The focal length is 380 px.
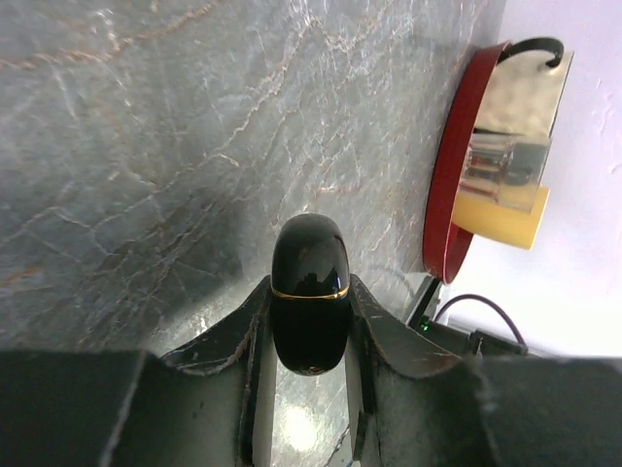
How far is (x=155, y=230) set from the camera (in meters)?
0.106

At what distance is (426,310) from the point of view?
49.8cm

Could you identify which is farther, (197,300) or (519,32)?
(519,32)

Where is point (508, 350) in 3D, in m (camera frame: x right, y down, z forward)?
(0.210, 0.126, 0.413)

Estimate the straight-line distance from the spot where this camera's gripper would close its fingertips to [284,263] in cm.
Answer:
3.6

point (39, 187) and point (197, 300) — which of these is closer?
point (39, 187)

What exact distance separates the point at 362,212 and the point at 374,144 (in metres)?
0.042

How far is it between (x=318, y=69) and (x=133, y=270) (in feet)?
0.349

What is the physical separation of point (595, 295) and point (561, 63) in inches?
18.26

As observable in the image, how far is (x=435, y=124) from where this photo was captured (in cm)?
33.7

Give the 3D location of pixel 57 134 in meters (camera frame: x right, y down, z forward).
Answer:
(-0.054, -0.021, 0.079)

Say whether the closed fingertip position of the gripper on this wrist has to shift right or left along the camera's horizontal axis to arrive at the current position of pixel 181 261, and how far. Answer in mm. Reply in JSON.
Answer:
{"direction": "left", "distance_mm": 40}

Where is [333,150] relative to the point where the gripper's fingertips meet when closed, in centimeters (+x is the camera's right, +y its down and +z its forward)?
(1.0, -6.0, 3.6)

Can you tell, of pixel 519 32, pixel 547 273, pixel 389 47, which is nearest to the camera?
pixel 389 47

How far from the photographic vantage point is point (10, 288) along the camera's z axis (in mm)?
78

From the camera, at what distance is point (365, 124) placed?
0.210 metres

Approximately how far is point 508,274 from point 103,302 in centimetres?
74.5

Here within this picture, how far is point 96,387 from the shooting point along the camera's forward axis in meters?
0.031

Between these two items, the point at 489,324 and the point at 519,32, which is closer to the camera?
the point at 519,32

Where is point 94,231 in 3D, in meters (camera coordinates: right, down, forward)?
(-0.053, -0.001, 0.091)

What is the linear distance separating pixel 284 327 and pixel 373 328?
3.5 cm

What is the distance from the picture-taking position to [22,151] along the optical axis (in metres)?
0.074

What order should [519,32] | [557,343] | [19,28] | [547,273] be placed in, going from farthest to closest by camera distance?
[557,343]
[547,273]
[519,32]
[19,28]

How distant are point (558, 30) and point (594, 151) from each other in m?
0.178

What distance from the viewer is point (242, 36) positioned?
11.5cm

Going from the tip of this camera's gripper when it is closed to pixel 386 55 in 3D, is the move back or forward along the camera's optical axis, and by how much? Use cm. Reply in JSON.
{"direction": "forward", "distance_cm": 6.1}

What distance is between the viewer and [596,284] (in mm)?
644
